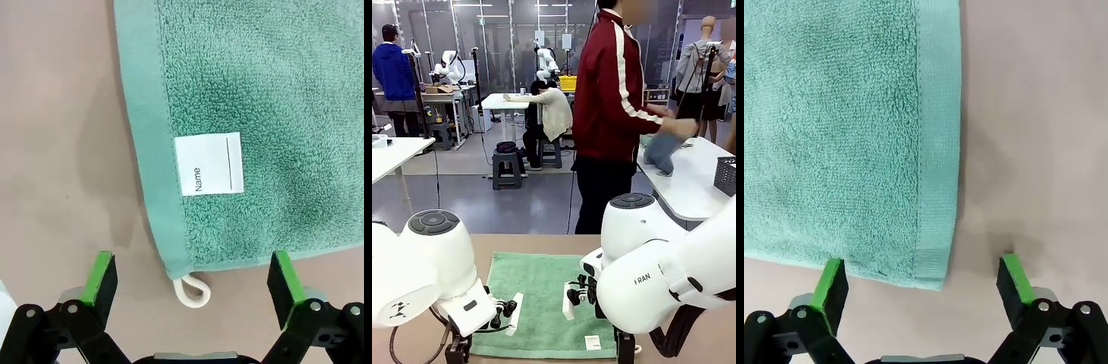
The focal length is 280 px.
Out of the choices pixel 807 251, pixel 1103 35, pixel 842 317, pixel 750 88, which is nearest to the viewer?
pixel 1103 35

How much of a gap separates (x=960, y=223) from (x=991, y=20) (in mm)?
98

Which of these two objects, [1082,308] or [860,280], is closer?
[1082,308]

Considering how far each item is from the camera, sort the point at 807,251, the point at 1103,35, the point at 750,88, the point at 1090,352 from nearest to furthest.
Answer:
the point at 1090,352, the point at 1103,35, the point at 750,88, the point at 807,251

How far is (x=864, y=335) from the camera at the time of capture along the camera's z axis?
187mm

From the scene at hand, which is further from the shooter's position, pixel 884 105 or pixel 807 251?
pixel 807 251

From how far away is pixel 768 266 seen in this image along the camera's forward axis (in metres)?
0.175

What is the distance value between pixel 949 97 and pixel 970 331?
0.490 feet

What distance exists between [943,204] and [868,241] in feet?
0.160

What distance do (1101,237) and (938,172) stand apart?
0.099 m

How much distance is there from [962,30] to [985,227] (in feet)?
0.311

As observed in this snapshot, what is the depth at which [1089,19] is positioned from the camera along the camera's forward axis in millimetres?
93

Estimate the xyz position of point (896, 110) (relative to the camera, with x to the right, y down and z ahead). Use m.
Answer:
(-0.013, -0.032, 0.121)

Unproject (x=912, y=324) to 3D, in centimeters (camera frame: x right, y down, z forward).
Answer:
(-0.9, 9.8, 17.3)

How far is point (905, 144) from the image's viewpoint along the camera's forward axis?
12.6 cm

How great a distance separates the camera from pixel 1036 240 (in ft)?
0.447

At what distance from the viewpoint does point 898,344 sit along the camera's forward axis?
185mm

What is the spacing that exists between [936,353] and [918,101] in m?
0.180

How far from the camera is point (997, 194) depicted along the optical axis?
0.426ft

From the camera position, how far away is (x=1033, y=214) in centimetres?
13.1

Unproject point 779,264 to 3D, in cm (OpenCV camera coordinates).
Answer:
(-10.4, 5.8, 17.1)

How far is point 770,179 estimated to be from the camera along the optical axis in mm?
146

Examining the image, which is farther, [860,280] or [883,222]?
[860,280]
